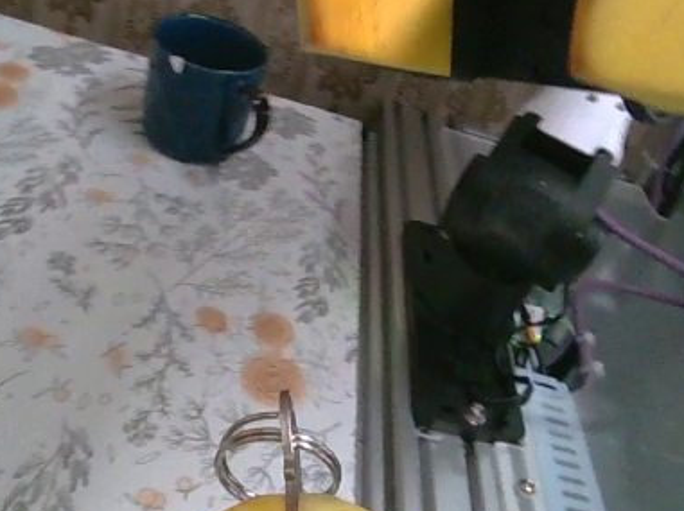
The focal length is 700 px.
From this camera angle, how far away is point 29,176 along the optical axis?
1.556 ft

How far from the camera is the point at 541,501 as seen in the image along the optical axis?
409 mm

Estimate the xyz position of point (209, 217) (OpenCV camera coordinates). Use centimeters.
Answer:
(-9.7, -2.7, 50.4)

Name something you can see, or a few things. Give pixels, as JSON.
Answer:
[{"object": "key", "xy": [289, 479]}]

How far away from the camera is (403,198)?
60.5 cm

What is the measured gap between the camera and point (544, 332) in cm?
52.7

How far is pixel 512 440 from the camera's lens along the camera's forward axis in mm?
433

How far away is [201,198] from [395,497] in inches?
10.25

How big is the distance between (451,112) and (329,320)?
35.6 cm

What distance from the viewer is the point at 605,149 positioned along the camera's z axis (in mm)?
402

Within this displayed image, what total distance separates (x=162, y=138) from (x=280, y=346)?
0.678ft

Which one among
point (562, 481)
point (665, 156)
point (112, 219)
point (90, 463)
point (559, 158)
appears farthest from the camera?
point (665, 156)

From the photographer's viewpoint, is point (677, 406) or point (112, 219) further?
point (677, 406)

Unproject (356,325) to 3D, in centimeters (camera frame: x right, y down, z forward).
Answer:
(0.9, 4.7, 46.9)

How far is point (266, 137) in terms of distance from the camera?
610mm

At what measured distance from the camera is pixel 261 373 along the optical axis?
410 millimetres

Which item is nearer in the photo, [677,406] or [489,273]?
[489,273]

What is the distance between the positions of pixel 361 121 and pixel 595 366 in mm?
363
